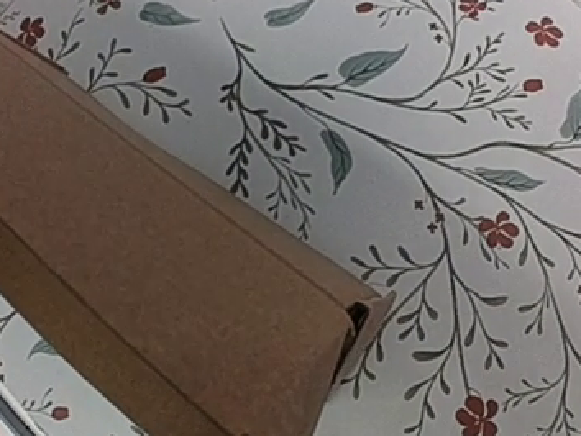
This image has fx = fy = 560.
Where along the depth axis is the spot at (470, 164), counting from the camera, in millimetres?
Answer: 218 mm
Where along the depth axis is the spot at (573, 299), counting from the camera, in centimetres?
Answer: 20 cm
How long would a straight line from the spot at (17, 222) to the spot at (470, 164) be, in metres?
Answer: 0.17 m
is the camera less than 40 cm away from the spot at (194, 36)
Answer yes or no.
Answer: yes
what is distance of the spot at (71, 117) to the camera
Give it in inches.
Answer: 6 in
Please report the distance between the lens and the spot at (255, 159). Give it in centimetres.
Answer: 23 cm
